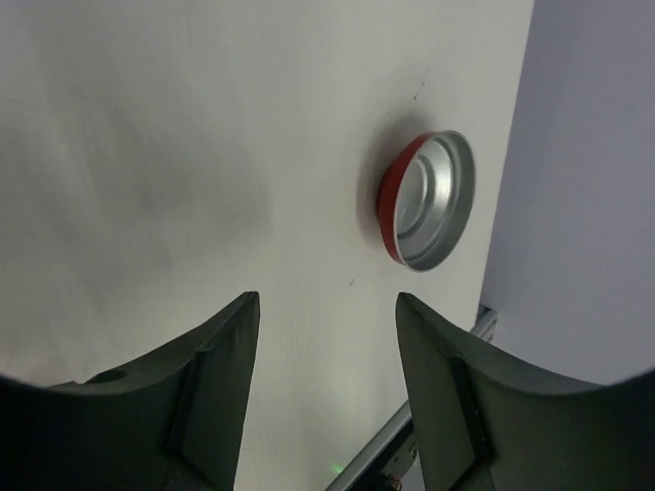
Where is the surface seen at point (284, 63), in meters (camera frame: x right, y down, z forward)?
(-0.020, -0.076, 0.163)

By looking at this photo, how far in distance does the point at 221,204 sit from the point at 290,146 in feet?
0.139

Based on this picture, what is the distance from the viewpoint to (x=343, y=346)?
27.3 centimetres

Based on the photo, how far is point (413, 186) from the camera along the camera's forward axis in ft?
0.906

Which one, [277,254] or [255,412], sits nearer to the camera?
[277,254]

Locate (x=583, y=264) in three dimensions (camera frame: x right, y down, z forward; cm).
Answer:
(29.7, 1.7, 46.7)

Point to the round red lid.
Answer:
(430,199)

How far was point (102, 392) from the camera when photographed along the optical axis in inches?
2.35

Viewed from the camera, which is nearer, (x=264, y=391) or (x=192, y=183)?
(x=192, y=183)

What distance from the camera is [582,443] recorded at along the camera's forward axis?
4.5cm

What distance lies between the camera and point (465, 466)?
0.074m

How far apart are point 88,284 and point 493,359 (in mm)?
125

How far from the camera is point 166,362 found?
84 mm

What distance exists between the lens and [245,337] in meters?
0.125

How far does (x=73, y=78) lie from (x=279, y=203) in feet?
0.306

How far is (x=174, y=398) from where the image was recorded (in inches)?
2.75

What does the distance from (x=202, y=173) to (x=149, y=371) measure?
9.1 centimetres

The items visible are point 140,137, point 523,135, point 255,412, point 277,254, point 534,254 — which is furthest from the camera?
point 534,254
